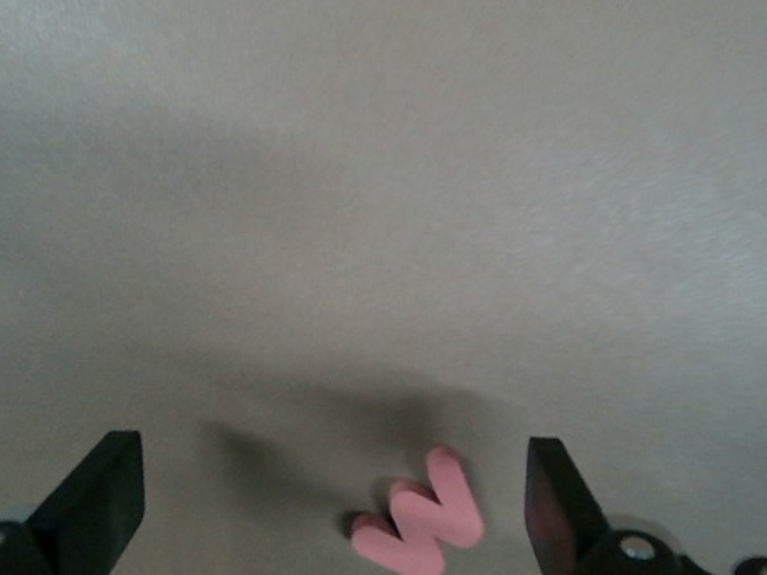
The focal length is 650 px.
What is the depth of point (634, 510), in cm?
18.0
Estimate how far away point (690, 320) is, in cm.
17.8
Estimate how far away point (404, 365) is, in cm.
17.7
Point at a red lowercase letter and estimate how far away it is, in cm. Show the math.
Position in the image: (417, 520)
Edges: (379, 564), (468, 482)
Size in pixels = √((468 − 379)² + (564 − 482)²) = 121 px
Real size ≈ 3.3 cm
Distance = focal length × real size / size in pixels = 650 × 3.3 / 121 = 17.7 cm
